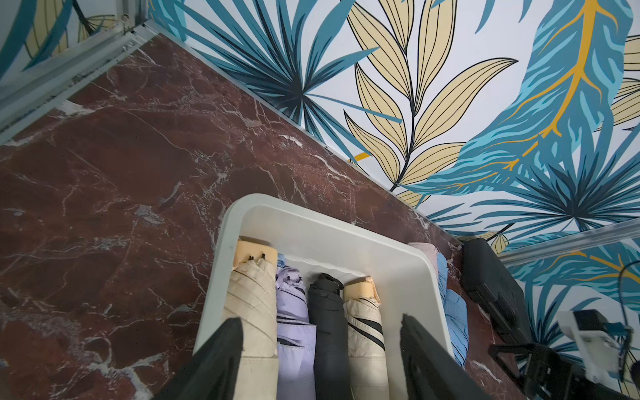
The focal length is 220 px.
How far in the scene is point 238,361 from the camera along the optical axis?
91 mm

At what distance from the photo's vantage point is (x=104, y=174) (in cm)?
26.8

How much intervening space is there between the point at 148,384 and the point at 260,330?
0.13 m

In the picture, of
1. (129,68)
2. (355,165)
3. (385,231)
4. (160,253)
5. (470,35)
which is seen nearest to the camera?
(160,253)

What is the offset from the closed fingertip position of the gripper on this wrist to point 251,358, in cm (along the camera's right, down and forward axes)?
(-5.7, 7.4, 9.2)

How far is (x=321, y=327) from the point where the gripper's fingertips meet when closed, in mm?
235

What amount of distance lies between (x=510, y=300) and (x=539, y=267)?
222 mm

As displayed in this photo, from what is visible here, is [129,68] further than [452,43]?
No

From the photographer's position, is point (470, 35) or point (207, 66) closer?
point (470, 35)

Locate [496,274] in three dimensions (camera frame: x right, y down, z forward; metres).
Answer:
(0.518, 0.206, 0.656)

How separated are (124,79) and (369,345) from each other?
505mm

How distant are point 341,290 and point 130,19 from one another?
1.910 ft

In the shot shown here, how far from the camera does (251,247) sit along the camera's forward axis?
243 mm

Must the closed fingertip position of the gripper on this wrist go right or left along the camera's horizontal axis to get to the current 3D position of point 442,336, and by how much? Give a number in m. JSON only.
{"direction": "right", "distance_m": 0.157}

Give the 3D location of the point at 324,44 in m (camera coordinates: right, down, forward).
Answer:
(0.009, -0.263, 0.408)

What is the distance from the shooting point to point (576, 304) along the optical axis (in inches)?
25.28

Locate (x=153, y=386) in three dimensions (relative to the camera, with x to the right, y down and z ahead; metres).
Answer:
(-0.165, 0.174, 0.221)

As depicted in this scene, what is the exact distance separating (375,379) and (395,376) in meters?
0.04

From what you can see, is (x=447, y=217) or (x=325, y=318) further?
(x=447, y=217)

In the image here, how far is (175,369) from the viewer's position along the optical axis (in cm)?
23.5

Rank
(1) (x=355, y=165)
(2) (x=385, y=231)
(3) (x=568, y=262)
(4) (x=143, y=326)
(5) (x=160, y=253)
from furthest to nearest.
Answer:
(3) (x=568, y=262) → (1) (x=355, y=165) → (2) (x=385, y=231) → (5) (x=160, y=253) → (4) (x=143, y=326)

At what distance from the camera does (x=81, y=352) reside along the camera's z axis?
0.20 meters

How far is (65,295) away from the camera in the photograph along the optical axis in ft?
0.70

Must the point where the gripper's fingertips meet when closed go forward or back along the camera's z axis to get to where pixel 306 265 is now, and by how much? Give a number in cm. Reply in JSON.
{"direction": "forward", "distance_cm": 23.0}

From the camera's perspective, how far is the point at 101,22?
1.247ft

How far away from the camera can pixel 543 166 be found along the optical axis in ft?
1.75

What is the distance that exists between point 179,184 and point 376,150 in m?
0.43
